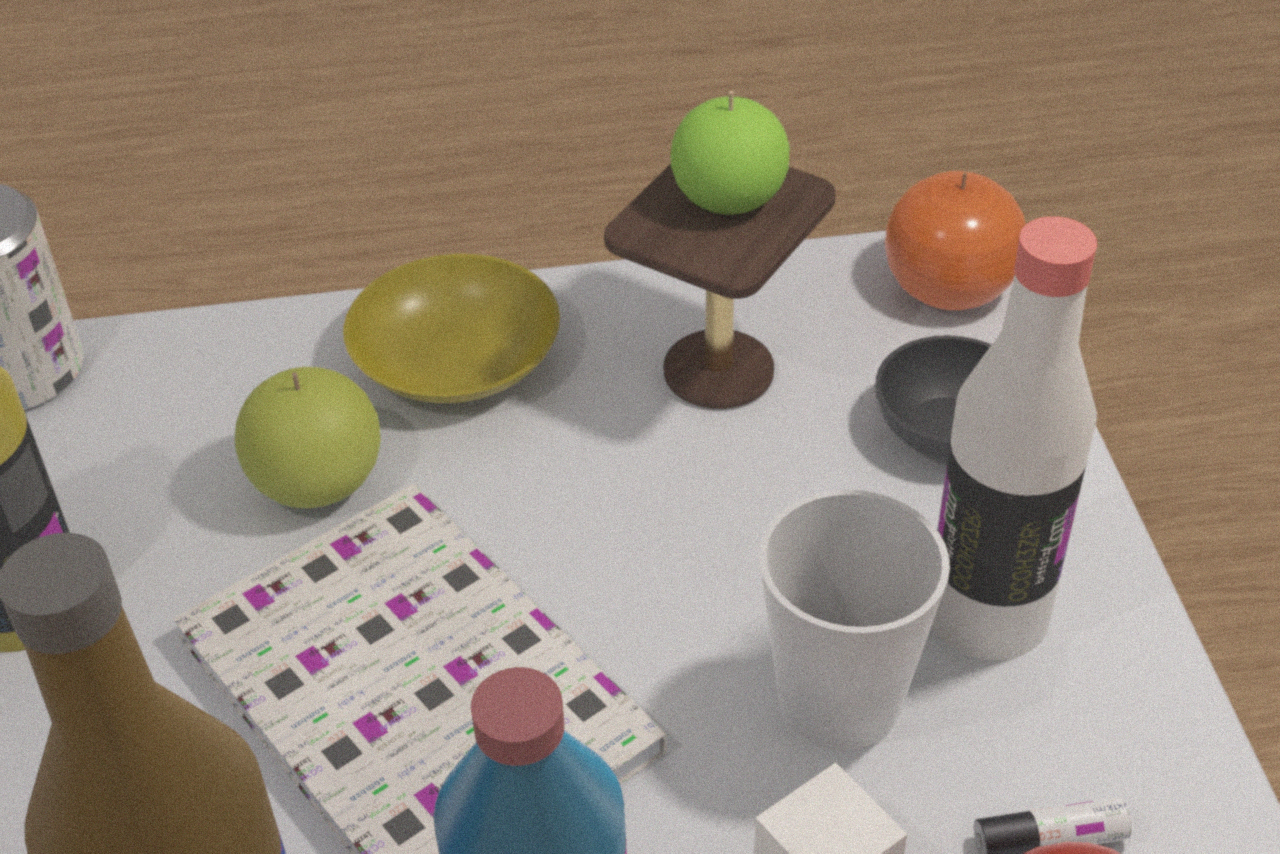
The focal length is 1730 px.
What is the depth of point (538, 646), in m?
0.82
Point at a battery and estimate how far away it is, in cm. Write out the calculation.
Pixel: (1054, 826)
Edges: (975, 840), (1130, 817)
Apparent span = √((1130 − 975)² + (840 − 817)²) = 157 px
Physical span ≈ 6.8 cm
Distance from the camera = focal length × physical span / apparent span = 1730 × 6.8 / 157 = 74.9 cm
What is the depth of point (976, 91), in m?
2.30
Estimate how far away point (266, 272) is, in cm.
206.2
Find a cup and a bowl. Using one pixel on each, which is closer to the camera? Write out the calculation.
Cup: pixel (852, 585), depth ≈ 80.0 cm
Bowl: pixel (451, 327), depth ≈ 100.1 cm
Compare the depths: 80.0 < 100.1
Closer to the camera: cup
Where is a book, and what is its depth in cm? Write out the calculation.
Pixel: (393, 668)
Edges: (296, 783), (529, 598)
Apparent span = √((529 − 296)² + (783 − 598)²) = 298 px
Physical span ≈ 14.3 cm
Distance from the camera = focal length × physical span / apparent span = 1730 × 14.3 / 298 = 83.0 cm
